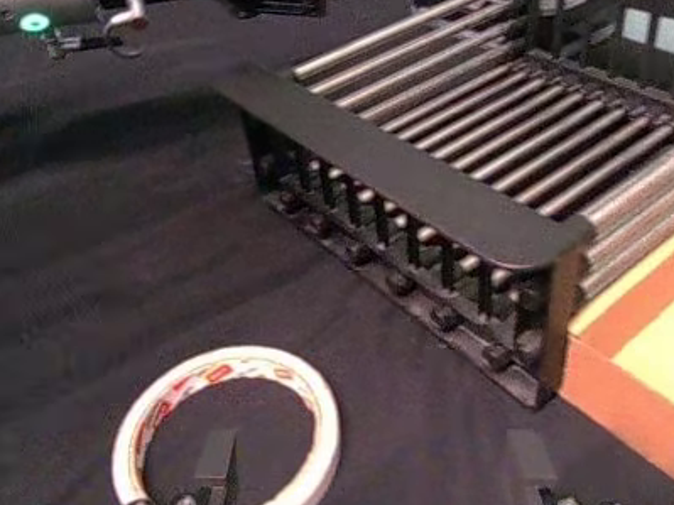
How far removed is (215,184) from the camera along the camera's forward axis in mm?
438

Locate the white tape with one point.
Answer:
(228, 438)

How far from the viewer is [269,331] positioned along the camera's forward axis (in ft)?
1.077

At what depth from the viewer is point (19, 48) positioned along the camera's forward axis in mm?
704

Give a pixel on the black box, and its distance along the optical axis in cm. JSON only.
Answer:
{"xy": [396, 166], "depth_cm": 27.0}

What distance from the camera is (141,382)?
0.314 meters

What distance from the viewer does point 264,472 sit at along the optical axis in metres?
0.266

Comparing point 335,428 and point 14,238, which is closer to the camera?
point 335,428

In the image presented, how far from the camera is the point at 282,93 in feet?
1.094

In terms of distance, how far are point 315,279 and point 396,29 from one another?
6.52 inches

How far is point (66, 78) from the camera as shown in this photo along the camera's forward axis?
0.621 metres

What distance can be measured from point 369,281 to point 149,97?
315 mm

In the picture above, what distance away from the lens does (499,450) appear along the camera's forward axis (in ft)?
0.854

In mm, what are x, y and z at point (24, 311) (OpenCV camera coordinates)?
(-172, 33, 368)

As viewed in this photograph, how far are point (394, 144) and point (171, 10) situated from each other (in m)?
0.532

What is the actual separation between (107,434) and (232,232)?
14.3cm

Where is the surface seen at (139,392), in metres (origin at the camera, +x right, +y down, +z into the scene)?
(-0.091, 0.065, 0.309)

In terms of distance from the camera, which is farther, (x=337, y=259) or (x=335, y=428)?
(x=337, y=259)

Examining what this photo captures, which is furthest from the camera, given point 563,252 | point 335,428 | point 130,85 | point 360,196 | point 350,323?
point 130,85
